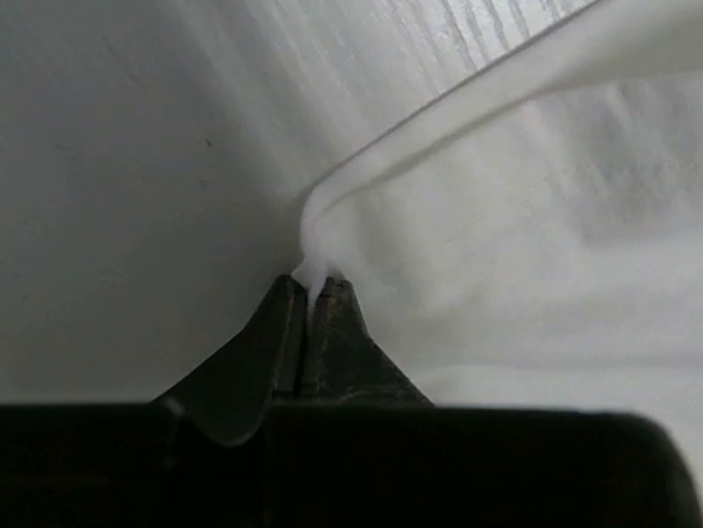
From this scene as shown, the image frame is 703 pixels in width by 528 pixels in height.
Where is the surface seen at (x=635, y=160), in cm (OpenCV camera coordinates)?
(6.1, -2.2, 14.3)

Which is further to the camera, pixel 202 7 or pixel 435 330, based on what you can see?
pixel 435 330

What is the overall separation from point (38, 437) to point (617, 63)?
0.131 metres

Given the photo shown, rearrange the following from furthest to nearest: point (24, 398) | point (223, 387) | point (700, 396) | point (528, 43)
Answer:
1. point (700, 396)
2. point (24, 398)
3. point (528, 43)
4. point (223, 387)

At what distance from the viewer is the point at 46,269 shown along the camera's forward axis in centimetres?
14.1

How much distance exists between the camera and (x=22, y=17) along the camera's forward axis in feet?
0.376

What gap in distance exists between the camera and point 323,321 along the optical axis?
0.368 ft

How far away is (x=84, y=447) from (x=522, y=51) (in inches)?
4.65

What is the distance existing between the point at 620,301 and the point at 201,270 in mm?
99

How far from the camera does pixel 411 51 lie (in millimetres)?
127

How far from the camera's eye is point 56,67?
0.120 m

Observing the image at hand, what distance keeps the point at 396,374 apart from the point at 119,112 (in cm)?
7.5

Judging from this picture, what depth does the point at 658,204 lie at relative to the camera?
150mm

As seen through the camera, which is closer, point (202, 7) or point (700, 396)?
point (202, 7)

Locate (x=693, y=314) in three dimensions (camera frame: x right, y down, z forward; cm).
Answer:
(8.5, 1.3, 16.7)

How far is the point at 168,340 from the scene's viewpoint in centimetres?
15.4

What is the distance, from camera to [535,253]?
15.3cm

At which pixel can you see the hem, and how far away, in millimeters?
[557,78], 134 millimeters
